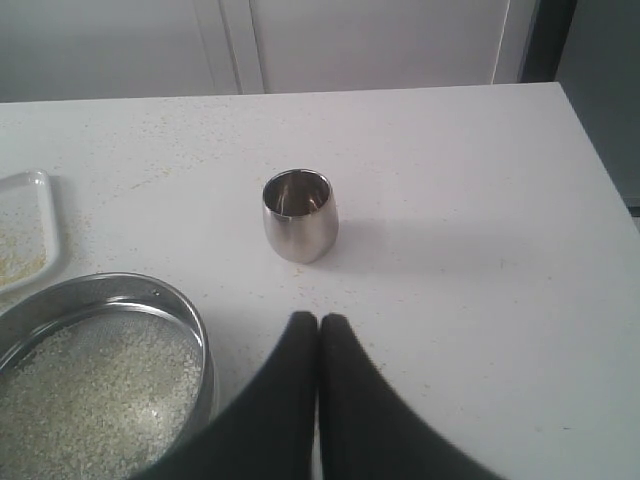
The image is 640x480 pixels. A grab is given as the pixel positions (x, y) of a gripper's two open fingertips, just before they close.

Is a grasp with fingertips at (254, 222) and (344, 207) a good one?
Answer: Yes

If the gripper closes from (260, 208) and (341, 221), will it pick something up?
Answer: Yes

